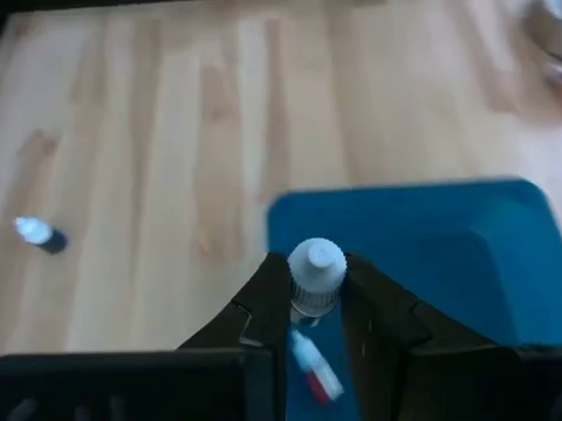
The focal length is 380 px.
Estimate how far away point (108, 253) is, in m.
0.311
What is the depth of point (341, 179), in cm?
33.5
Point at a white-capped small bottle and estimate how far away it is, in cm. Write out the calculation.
Position in the image: (35, 229)
Endpoints: (14, 220), (65, 246)
Span in the image = √((65 − 14)² + (246 − 220)²) = 57 px
Real span ≈ 4.4 cm
Depth = focal length × real span ÷ span in the image = 380 × 4.4 ÷ 57 = 29.3 cm
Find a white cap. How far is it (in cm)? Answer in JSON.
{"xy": [316, 261], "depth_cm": 9.5}
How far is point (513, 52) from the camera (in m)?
0.398
